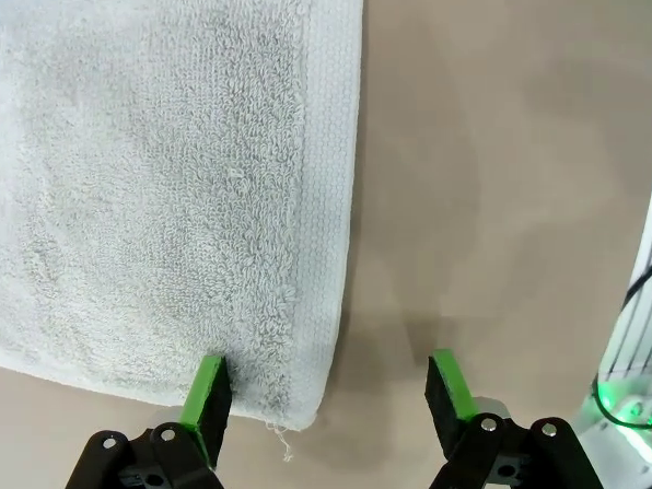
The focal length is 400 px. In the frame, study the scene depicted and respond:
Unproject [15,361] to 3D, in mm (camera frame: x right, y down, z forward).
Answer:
(-159, 58, 153)

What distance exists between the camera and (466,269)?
13.9cm

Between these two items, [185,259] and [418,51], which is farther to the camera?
[185,259]

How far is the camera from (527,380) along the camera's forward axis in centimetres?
15.6

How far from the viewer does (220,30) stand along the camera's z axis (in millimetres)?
111

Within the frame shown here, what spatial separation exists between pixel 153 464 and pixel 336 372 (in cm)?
8.1

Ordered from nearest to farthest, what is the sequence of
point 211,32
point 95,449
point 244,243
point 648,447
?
point 95,449 < point 211,32 < point 244,243 < point 648,447

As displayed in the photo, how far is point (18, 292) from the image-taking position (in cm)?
14.0

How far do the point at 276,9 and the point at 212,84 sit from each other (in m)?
0.031

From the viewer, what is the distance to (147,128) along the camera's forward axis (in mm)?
121

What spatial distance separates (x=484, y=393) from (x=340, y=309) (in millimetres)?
78

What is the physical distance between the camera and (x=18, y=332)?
0.147 m

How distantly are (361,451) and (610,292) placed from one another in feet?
0.444

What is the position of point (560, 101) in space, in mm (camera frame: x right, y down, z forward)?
(83, -52, 118)

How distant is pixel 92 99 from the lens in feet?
0.381

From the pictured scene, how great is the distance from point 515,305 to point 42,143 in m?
0.194

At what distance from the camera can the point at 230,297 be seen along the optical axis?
0.141m

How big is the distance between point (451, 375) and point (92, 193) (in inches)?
5.61

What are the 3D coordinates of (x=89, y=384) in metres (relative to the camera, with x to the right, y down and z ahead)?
(-0.111, 0.065, 0.155)

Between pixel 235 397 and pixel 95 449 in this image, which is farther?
pixel 235 397

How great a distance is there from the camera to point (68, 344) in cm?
14.8

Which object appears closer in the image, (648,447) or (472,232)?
(472,232)

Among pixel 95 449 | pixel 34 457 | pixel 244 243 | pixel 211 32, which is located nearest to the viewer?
pixel 95 449
